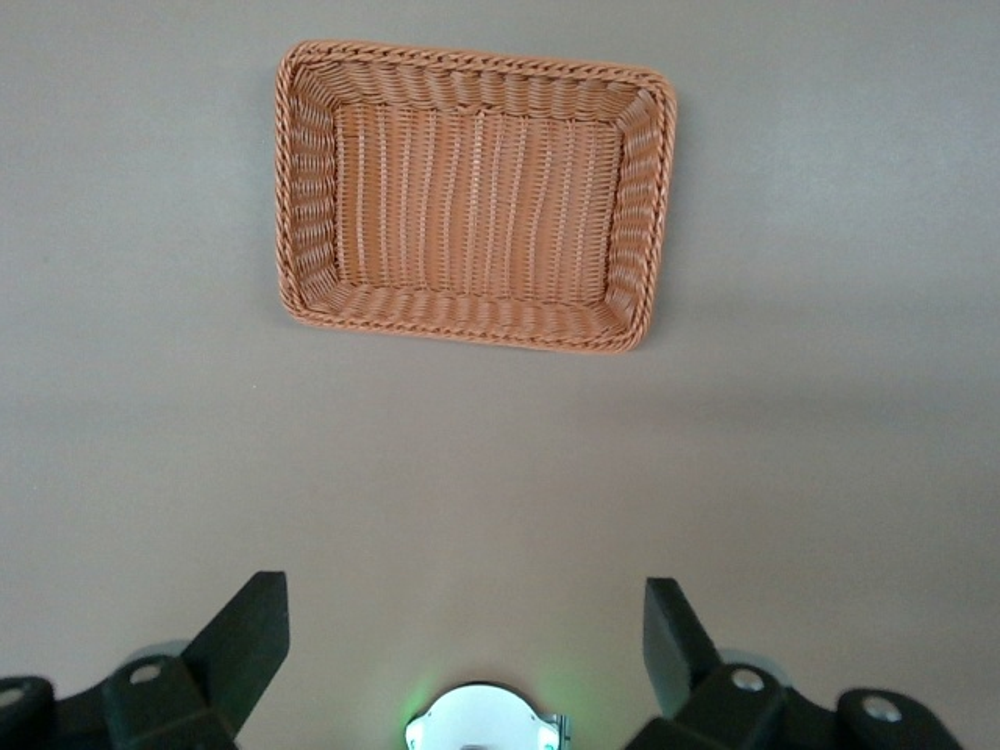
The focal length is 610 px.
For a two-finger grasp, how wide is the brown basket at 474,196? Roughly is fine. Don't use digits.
Twenty-four centimetres

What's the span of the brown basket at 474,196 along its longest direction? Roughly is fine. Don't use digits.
Thirty-four centimetres

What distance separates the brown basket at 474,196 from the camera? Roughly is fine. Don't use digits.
Fifty-nine centimetres

